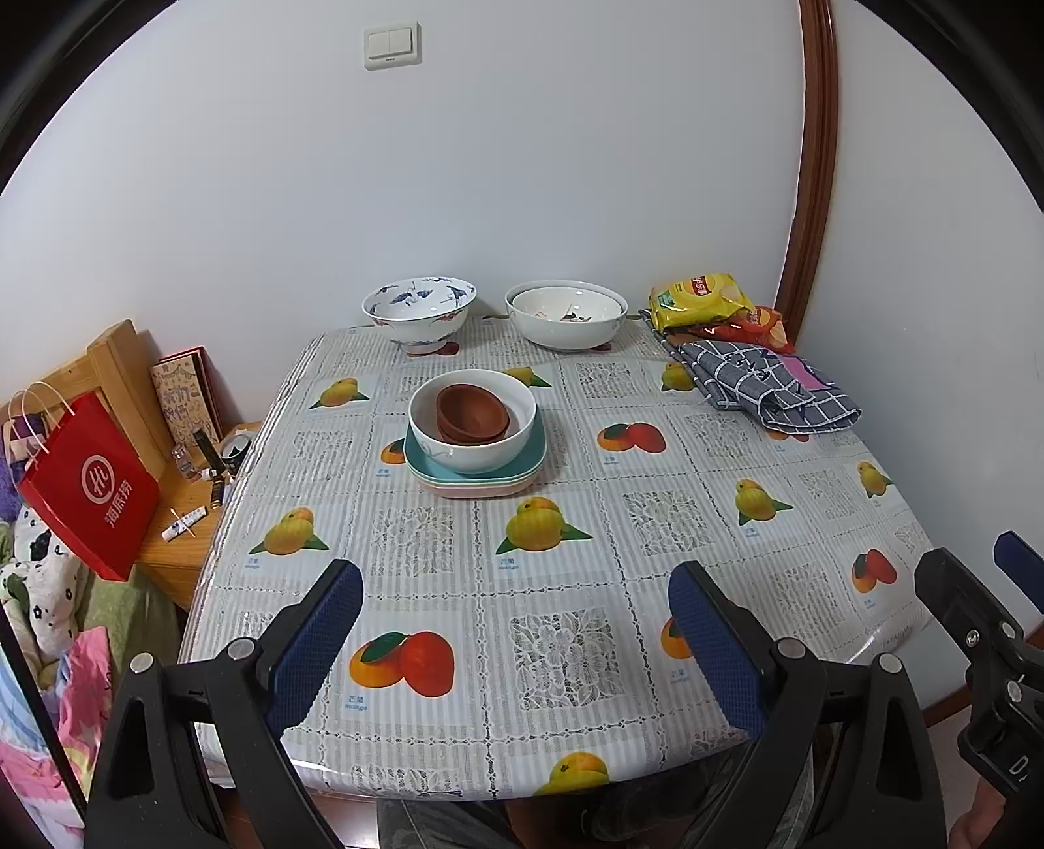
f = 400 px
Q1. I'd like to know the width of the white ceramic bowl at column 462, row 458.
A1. 119mm.

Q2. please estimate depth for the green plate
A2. 388mm.

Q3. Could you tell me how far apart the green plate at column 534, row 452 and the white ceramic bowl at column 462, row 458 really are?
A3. 76mm.

